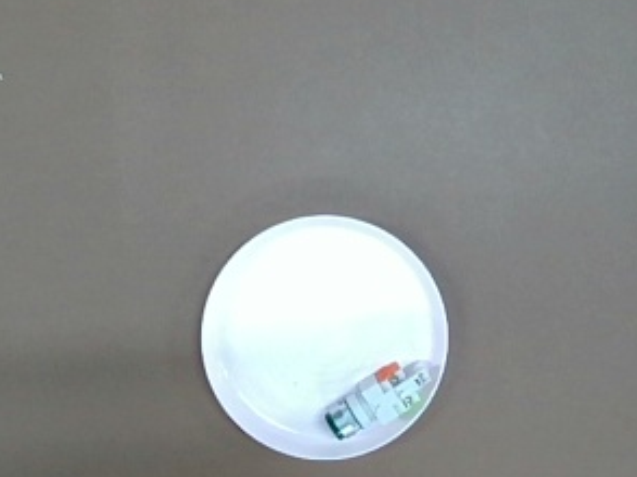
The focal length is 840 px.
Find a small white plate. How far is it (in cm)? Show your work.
Pixel: (321, 302)
Opposite edges: (202, 338), (447, 338)
Size in pixels = 447 − 202 = 245 px
Physical size ≈ 18.4 cm
Depth = focal length × physical size / size in pixels = 840 × 18.4 / 245 = 63.1 cm
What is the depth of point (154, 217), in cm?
63.5
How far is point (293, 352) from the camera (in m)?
0.640
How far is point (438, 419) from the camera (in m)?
0.650
